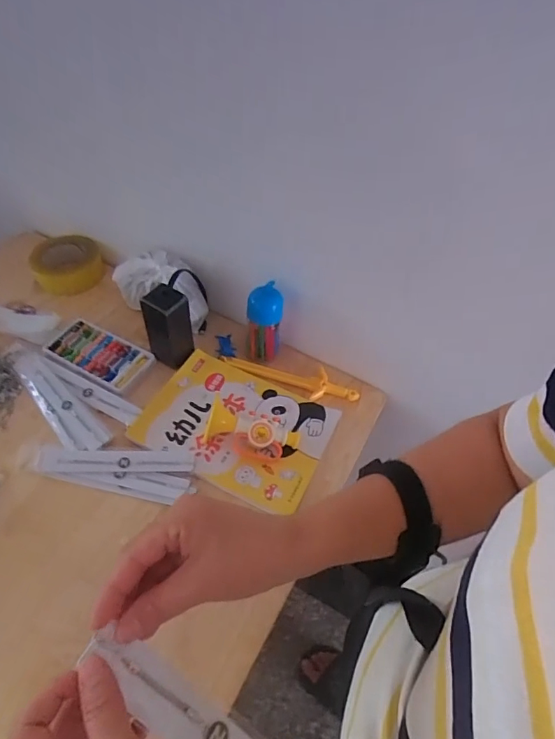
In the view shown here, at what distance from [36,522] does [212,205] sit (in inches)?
20.05

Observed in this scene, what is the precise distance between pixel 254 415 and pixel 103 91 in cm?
45.7

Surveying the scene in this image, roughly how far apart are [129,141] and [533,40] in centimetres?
53.1

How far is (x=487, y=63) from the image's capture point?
30.1 centimetres

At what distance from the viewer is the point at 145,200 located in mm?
761

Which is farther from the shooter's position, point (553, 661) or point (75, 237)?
point (75, 237)

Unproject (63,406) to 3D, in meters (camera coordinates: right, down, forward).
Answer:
(-0.310, 0.053, 0.668)

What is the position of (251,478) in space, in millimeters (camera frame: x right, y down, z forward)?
(-34, 147, 620)

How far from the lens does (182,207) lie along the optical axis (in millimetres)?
746

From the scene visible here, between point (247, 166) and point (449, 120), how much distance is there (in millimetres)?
309

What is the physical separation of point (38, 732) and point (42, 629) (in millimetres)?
327

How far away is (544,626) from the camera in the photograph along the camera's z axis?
198 millimetres

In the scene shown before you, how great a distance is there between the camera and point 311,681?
103.8 centimetres

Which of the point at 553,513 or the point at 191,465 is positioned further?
the point at 191,465

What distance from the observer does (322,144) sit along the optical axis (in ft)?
1.699

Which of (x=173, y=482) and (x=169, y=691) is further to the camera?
(x=173, y=482)

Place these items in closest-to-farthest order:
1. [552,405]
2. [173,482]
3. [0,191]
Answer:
[552,405] < [173,482] < [0,191]

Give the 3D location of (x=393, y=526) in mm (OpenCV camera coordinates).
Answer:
(83, 111, 327)

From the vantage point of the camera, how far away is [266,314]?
0.670m

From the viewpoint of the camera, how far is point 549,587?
20.3 cm

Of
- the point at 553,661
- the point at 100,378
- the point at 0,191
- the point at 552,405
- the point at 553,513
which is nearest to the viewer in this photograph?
the point at 553,661

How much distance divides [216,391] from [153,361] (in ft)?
0.380

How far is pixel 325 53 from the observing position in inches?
14.19
